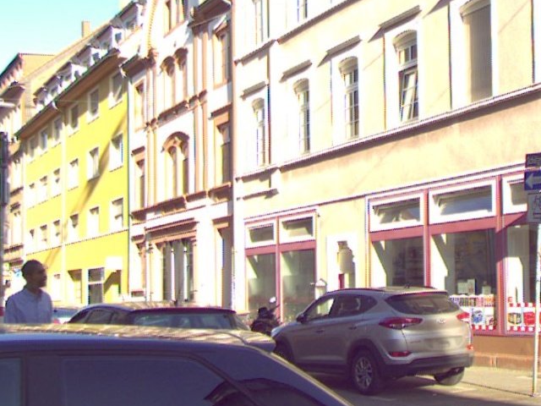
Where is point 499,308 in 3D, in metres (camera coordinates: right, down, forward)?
(4.47, 1.97, 16.12)

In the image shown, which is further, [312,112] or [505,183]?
[312,112]

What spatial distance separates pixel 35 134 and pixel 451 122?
38.5 metres

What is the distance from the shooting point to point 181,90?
31219 mm

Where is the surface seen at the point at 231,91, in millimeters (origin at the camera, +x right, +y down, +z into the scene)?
(-1213, -3396, 27183)

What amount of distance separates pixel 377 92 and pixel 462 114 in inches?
125

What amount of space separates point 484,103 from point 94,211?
27583mm

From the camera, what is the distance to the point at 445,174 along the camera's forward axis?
17664 mm

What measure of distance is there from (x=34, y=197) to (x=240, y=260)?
28384 millimetres

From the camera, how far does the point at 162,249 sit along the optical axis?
3213 centimetres

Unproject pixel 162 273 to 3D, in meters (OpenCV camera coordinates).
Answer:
(-4.07, 2.62, 32.00)

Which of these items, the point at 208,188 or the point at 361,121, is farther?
the point at 208,188

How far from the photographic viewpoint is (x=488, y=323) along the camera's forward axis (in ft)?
53.6

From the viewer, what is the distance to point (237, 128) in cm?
2642

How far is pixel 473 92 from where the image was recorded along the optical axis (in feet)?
56.8

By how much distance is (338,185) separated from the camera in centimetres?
2137

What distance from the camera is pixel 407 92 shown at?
19.8 meters

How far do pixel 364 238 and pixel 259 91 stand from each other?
707cm

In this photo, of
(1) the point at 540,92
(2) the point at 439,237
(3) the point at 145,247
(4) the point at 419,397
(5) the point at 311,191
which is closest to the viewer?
(4) the point at 419,397

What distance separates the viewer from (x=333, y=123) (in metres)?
21.7

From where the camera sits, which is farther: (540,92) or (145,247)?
(145,247)

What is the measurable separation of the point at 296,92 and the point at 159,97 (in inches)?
409

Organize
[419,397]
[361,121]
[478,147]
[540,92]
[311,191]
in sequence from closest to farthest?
[419,397]
[540,92]
[478,147]
[361,121]
[311,191]
